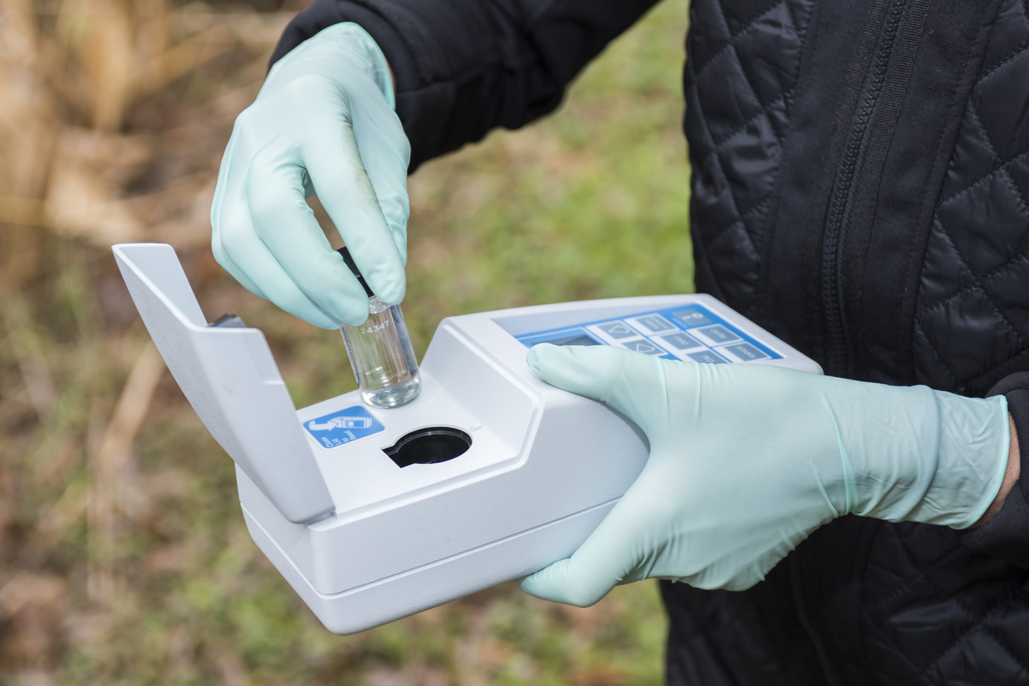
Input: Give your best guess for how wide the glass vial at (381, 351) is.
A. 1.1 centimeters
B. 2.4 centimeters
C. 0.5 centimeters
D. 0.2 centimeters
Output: B
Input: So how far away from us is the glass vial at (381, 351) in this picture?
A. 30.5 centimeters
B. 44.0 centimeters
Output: B
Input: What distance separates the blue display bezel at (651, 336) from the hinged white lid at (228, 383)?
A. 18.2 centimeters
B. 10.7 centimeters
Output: A
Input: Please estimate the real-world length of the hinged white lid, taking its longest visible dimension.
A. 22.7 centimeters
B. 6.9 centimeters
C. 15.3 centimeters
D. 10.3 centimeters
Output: D
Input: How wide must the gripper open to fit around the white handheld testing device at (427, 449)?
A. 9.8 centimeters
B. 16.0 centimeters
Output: A
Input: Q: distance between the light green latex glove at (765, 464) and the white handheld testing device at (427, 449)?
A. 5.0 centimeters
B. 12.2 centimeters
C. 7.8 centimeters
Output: B
